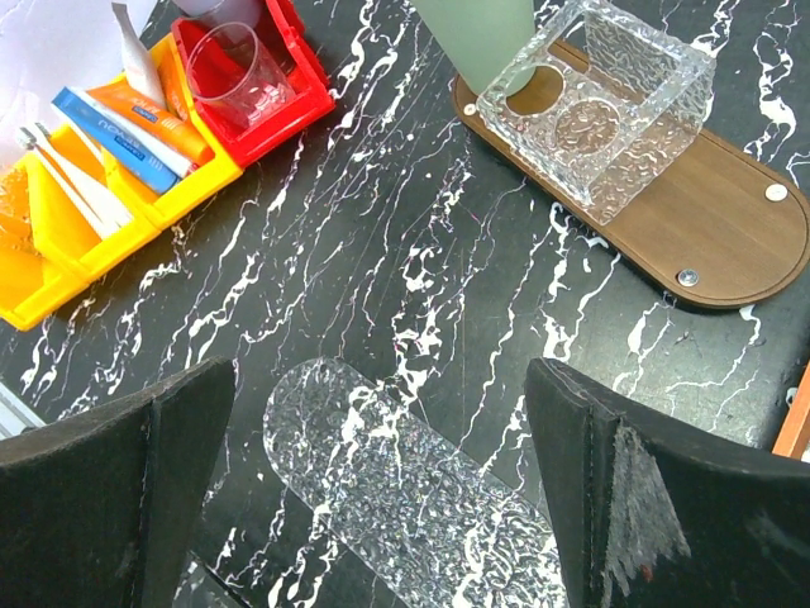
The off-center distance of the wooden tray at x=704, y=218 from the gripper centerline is 210 mm right.
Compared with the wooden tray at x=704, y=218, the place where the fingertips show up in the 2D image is lower.
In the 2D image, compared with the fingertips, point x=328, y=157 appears higher.
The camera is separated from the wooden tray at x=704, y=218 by 329 mm.
